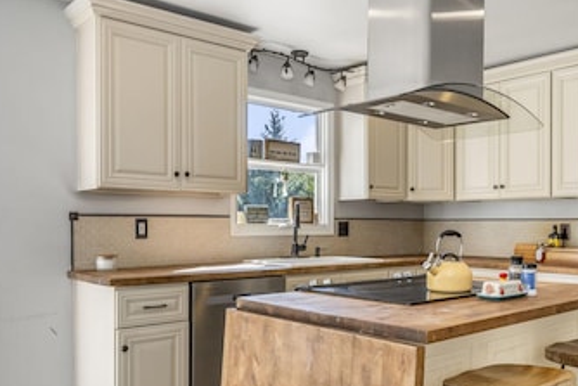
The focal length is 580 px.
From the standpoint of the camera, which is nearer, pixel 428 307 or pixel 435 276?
pixel 428 307

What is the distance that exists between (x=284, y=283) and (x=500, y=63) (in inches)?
93.9

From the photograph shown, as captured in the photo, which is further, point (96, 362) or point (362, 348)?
point (96, 362)

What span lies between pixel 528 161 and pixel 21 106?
10.7 ft

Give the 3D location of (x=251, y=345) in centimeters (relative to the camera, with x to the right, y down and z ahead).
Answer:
(-13, 54, 206)

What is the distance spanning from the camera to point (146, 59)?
135 inches

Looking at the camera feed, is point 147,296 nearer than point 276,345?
No

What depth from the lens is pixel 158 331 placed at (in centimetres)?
311

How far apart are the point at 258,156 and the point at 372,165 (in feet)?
2.99

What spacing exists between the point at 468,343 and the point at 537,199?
9.06 feet

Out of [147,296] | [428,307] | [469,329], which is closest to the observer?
[469,329]

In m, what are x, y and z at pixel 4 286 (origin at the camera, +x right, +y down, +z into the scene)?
(-1.50, 0.51, 3.28)

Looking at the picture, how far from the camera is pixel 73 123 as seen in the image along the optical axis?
11.6ft

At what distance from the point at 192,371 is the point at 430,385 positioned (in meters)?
1.79

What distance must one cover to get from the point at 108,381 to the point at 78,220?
954 millimetres

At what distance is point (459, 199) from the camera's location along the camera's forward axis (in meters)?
4.51

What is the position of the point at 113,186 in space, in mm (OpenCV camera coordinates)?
(-937, -29, 3293)

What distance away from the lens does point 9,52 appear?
3358 millimetres

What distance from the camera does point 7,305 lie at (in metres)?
3.29

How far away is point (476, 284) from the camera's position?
2552mm

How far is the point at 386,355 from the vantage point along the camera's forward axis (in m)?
1.57

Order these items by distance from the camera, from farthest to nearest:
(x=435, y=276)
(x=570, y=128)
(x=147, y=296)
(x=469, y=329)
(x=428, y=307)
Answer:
(x=570, y=128) > (x=147, y=296) > (x=435, y=276) > (x=428, y=307) > (x=469, y=329)

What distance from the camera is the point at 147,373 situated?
3.08 m
